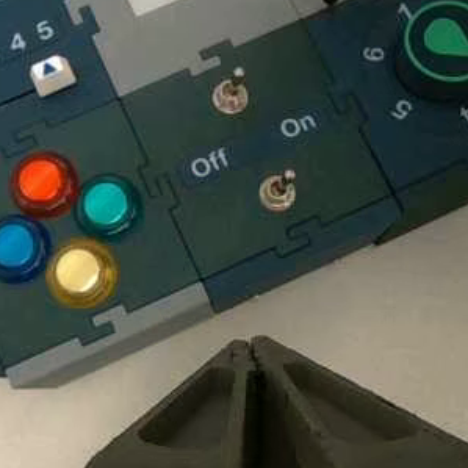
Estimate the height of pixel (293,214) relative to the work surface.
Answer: 0.087 m
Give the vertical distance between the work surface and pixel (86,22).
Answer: 0.086 m
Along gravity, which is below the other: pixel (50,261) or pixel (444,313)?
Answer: pixel (444,313)
